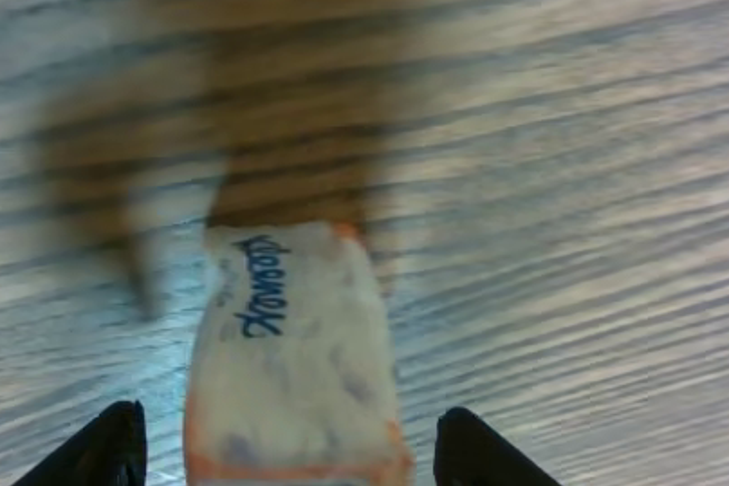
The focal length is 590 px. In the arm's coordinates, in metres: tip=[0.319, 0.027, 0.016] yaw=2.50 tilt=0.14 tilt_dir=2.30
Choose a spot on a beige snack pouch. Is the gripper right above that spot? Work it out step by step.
Beige snack pouch: at (298, 463)
Spot straight below the gripper: (279, 344)
Gap right in the image ≈ -0.002 m
Gap up in the image ≈ 0.015 m (measured in the arm's xy plane; from this camera angle, the point appears below the landing spot)
Image right, in the arm's axes = (cos(yaw), sin(yaw)) = (cos(2.50), sin(2.50)) = (-0.801, 0.598)
Image up, in the arm's axes = (-sin(yaw), cos(yaw)) = (-0.598, -0.801)
Move = gap right · image right + gap up · image up = -0.002 · (-0.801, 0.598) + 0.015 · (-0.598, -0.801) = (-0.007, -0.013) m
Target = tip + move = (0.319, 0.027) + (-0.007, -0.013) = (0.312, 0.014) m
Distance to move = √((-0.007)² + (-0.013)²) = 0.015 m
Lined up (within 0.02 m)? 0.015 < 0.02, so yes
